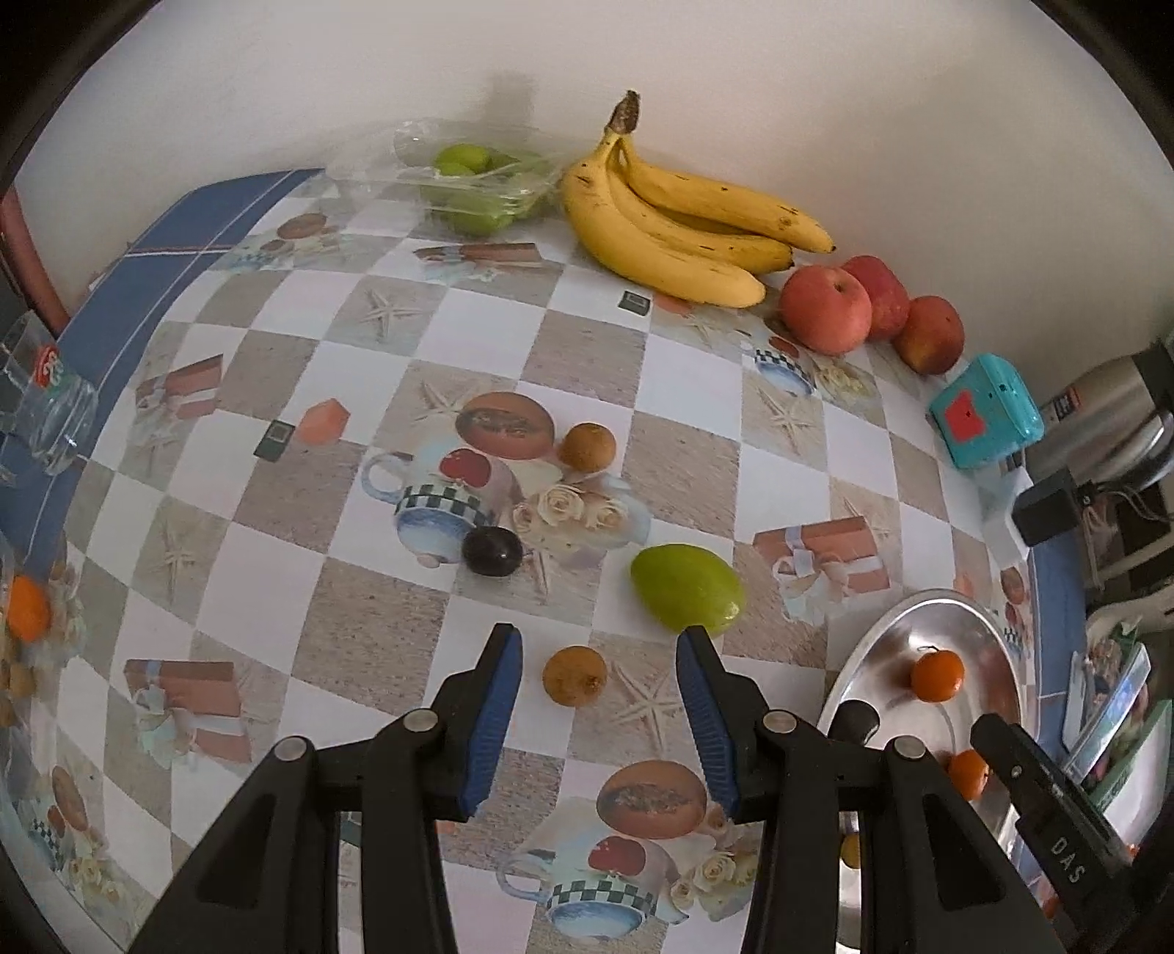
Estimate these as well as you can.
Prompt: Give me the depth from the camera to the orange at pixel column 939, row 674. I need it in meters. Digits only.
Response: 0.197

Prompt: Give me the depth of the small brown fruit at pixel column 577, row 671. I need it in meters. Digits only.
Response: 0.173

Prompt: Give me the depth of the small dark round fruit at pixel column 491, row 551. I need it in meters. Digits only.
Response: 0.187

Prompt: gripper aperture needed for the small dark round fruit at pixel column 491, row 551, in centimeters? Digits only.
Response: 2.7

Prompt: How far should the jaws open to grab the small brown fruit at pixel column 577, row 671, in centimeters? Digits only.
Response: 2.6

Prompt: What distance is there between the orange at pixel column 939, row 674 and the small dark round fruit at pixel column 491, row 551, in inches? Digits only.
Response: 10.2

